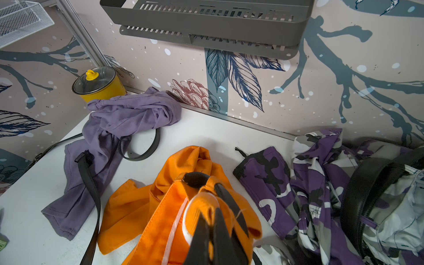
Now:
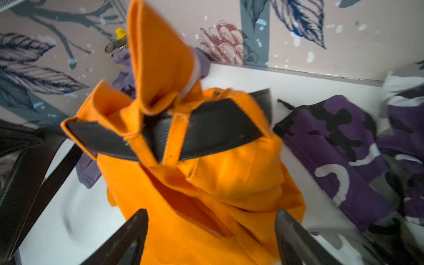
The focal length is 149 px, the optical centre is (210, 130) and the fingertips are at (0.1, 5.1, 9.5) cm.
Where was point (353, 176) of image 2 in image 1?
[277, 205]
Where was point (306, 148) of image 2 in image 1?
[253, 187]
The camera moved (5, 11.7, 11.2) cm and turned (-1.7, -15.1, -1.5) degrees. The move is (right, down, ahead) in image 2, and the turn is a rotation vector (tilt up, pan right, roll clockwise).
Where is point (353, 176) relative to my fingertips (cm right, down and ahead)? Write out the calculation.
In image 1: (277, 205)
Lens distortion: small, but non-square pixels can throw off triangulation
Depth: about 23.6 cm
Right of the camera: about 22.7 cm
Down from the camera: about 6.8 cm
Offset = (right, down, depth) - fingertips = (22.7, 6.8, 23.6) - (0.1, 5.1, 9.5) = (22.6, 1.7, 14.1) cm
If I closed now, would that point be between the fingertips? no
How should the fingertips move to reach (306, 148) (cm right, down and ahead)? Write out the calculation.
In image 1: (253, 187)
Lens distortion: small, but non-square pixels can throw off triangulation
Depth: about 28.7 cm
Right of the camera: about 18.5 cm
Down from the camera: about 3.2 cm
Offset = (right, down, depth) - fingertips = (18.5, 3.2, 28.7) - (0.1, 5.1, 9.5) = (18.4, -1.9, 19.2) cm
If I closed now, would that point be between the fingertips? no
